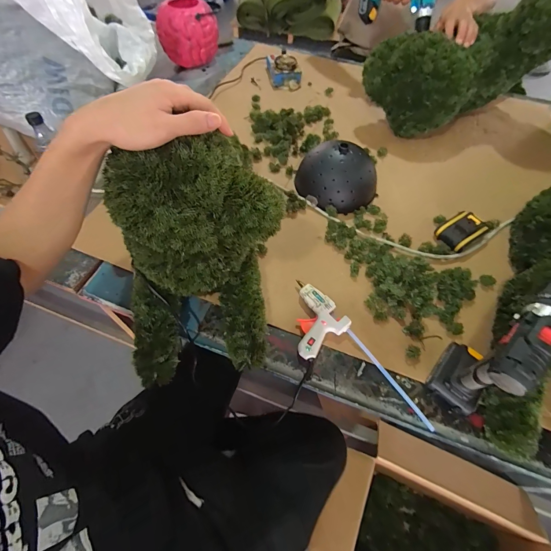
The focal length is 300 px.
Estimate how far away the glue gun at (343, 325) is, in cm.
53.2
